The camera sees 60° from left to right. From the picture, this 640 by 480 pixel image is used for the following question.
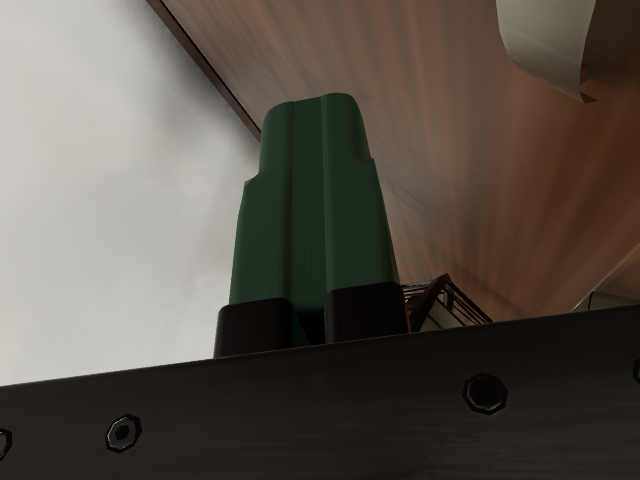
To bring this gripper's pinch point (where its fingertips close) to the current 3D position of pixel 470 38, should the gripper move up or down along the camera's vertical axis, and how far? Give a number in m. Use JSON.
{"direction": "up", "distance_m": 0.054}

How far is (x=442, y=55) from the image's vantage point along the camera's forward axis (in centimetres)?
22.3

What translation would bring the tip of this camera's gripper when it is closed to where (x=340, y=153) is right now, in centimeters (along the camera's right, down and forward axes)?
(0.2, 0.2, -2.9)

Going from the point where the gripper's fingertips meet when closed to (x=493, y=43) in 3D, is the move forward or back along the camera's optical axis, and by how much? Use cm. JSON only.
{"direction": "forward", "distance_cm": 6.1}

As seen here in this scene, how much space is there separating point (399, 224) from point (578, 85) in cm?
45.6

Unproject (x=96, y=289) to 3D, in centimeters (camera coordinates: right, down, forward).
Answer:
(-20.3, 4.5, 50.4)

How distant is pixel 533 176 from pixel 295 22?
0.495ft

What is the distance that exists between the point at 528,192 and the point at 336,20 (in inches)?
4.99

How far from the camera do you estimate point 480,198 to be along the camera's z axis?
1.105 feet

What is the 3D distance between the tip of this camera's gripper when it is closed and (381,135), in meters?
0.247

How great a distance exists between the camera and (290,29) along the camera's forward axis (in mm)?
319

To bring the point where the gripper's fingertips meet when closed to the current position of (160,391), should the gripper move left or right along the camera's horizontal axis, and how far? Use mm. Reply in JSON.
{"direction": "left", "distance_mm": 22}

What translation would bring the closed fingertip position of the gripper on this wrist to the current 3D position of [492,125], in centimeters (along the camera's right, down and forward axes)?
(7.4, -3.2, 11.4)

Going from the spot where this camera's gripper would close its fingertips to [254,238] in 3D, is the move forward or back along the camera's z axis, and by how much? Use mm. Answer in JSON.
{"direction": "back", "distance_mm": 38}

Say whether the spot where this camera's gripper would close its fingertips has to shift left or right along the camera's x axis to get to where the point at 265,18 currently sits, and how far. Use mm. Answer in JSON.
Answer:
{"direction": "left", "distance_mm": 34}

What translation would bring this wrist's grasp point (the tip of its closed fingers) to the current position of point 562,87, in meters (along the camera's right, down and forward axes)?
(0.062, -0.022, 0.016)

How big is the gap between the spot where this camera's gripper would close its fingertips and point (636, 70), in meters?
0.094

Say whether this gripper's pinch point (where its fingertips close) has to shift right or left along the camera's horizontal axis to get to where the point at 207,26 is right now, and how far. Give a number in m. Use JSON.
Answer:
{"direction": "left", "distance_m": 0.092}

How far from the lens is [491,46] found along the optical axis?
19.3 cm

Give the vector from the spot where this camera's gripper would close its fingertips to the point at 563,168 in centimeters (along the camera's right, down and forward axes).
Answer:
(10.0, -1.2, 10.2)
